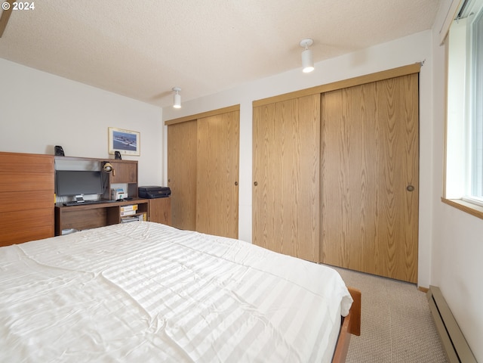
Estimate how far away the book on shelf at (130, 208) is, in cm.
317.2
